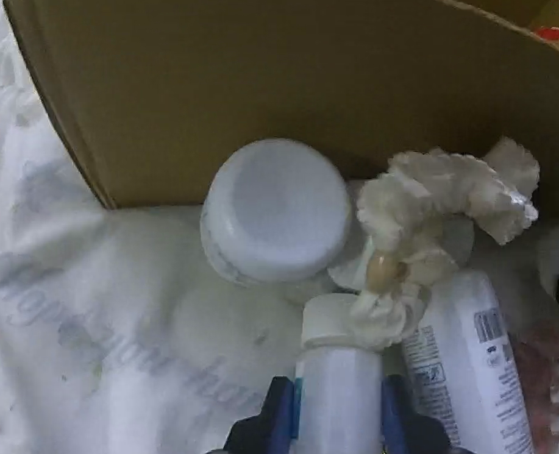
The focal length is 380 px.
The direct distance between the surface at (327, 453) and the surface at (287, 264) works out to 0.05 meters.
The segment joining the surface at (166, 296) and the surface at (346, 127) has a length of 0.08 meters.
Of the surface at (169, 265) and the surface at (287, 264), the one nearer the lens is the surface at (287, 264).
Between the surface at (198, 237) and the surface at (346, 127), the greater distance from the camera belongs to the surface at (198, 237).
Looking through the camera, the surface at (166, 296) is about 0.12 meters away.
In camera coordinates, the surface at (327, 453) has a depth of 0.09 meters.
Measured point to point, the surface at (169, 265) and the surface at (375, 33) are 0.10 meters apart.
